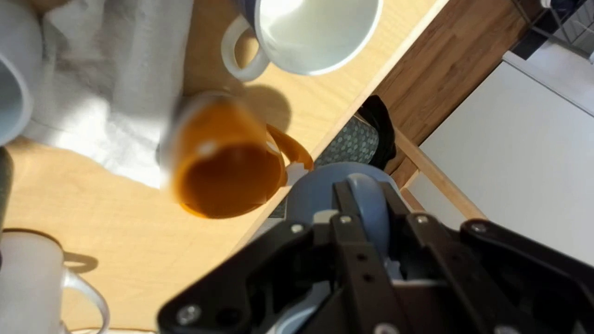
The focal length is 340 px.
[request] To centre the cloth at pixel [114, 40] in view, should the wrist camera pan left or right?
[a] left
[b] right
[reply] a
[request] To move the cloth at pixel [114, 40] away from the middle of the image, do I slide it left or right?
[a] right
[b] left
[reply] b
